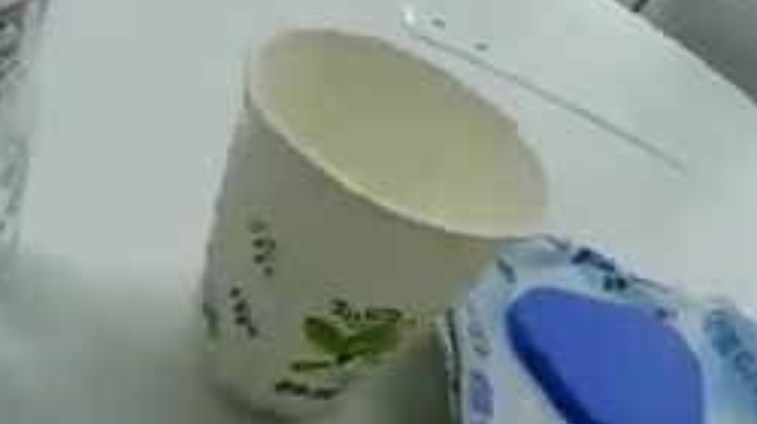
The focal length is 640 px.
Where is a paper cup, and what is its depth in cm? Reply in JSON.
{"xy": [361, 231], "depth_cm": 11.2}
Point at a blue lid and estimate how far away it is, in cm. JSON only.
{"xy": [616, 371], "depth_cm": 22.9}
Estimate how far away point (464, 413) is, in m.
0.172
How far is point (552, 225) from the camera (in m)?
0.311
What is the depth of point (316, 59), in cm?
14.0
